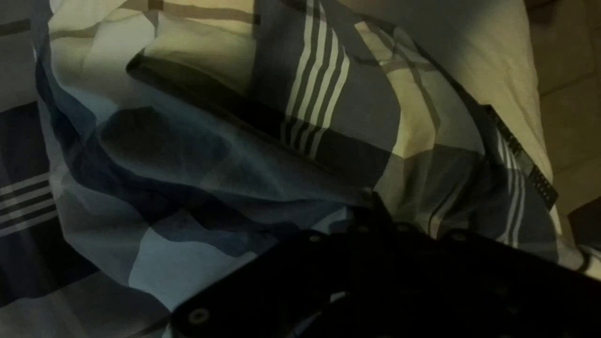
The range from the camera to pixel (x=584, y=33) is 1.251 m.
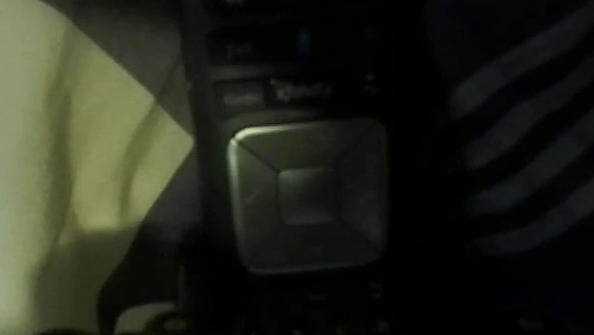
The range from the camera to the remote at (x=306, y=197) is 0.146 m.
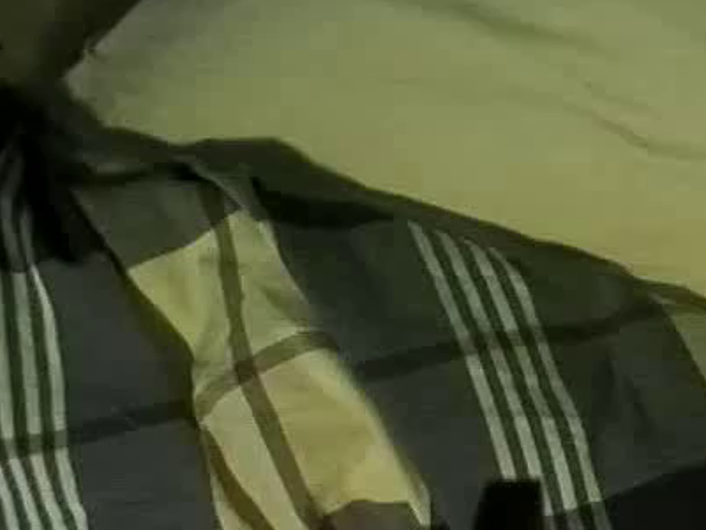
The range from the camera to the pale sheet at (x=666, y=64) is 0.542 m.
